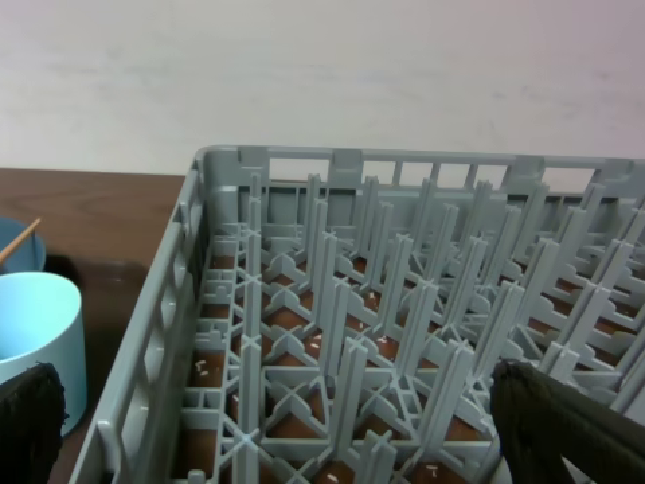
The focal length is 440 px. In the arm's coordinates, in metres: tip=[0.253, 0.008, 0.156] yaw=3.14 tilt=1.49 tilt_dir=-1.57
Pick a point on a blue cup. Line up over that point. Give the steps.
Blue cup: pixel (11, 342)
Spot straight below the gripper: below the image
Offset right in the image ≈ -0.156 m
Offset up in the image ≈ 0.134 m
Image right, in the arm's axes = (cos(yaw), sin(yaw)) = (cos(3.14), sin(3.14)) = (-1.000, 0.002)
Image up, in the arm's axes = (-sin(yaw), cos(yaw)) = (-0.002, -1.000)
Move = offset right × image right + offset up × image up = -0.156 × (-1.000, 0.002) + 0.134 × (-0.002, -1.000) = (0.156, -0.134) m
New position = tip + move = (0.253, 0.008) + (0.156, -0.134) = (0.409, -0.126) m
Distance to move = √(0.156² + (-0.134)²) = 0.206 m
Lined up already (within 0.02 m)? 0.206 ≥ 0.02, so no
